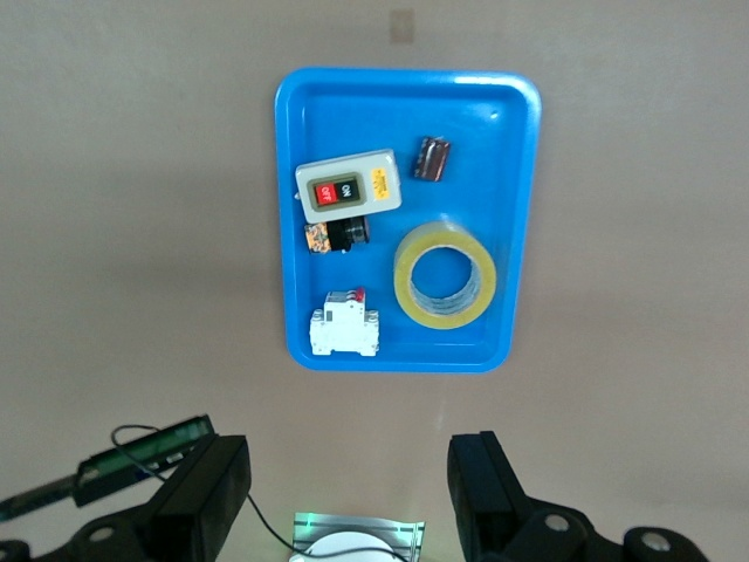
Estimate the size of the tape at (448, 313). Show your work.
Real size ≈ 11.8 cm
Edges: (445, 221), (445, 328)
Apparent size = 328 − 221 = 107 px
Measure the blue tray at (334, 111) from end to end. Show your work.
Real size ≈ 32.9 cm
Edges: (401, 371), (408, 71)
Apparent size = √((408 − 401)² + (371 − 71)²) = 300 px
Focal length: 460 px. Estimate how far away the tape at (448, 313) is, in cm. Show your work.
Distance = focal length × real size / apparent size = 460 × 11.8 / 107 = 50.7 cm
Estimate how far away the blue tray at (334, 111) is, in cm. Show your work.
Distance = focal length × real size / apparent size = 460 × 32.9 / 300 = 50.4 cm
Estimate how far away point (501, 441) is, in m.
0.618
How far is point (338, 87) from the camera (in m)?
0.450
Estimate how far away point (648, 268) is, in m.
0.532
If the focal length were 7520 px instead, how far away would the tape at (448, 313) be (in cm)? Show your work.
Distance = focal length × real size / apparent size = 7520 × 11.8 / 107 = 829.3 cm
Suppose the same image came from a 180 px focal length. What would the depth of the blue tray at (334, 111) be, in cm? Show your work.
Distance = focal length × real size / apparent size = 180 × 32.9 / 300 = 19.7 cm
